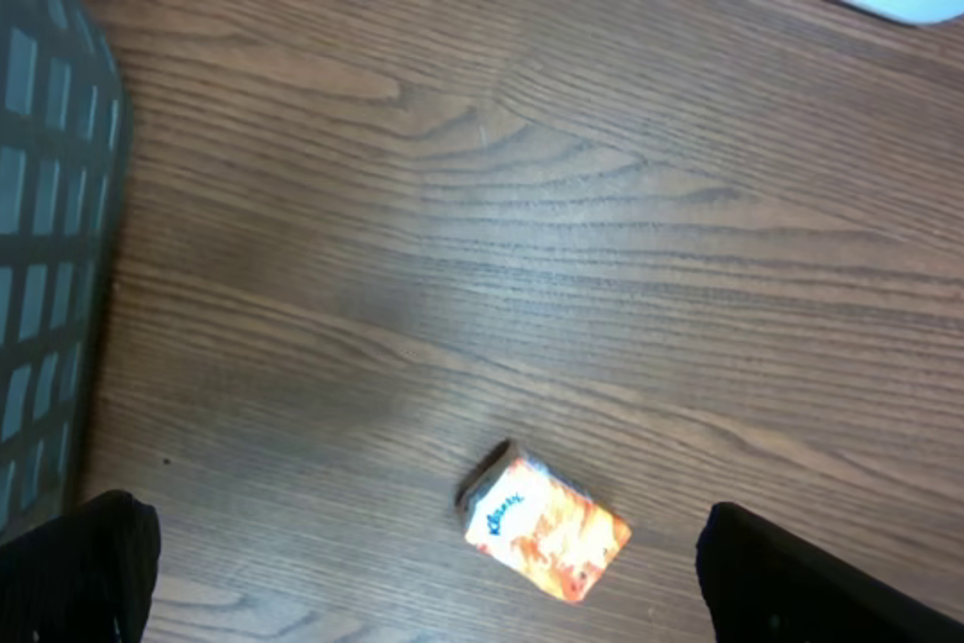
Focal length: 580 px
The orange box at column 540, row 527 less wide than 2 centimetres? no
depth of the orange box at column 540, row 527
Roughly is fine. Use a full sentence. Judging by eye, the orange box at column 540, row 527 is 29 centimetres from the camera.
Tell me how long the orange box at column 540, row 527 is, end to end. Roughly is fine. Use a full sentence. Lengthwise, the orange box at column 540, row 527 comes in at around 8 centimetres.
